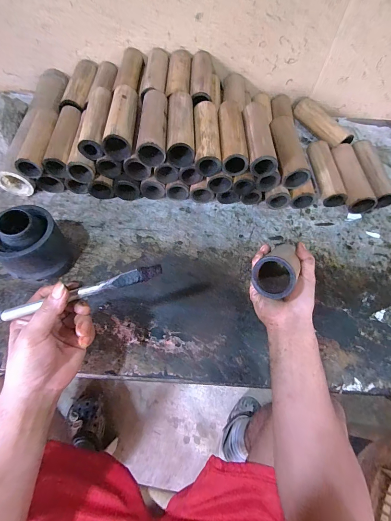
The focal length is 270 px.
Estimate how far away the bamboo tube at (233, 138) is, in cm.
56.5
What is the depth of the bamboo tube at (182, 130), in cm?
56.3
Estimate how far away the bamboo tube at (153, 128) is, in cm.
55.8
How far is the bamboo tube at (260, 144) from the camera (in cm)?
56.2
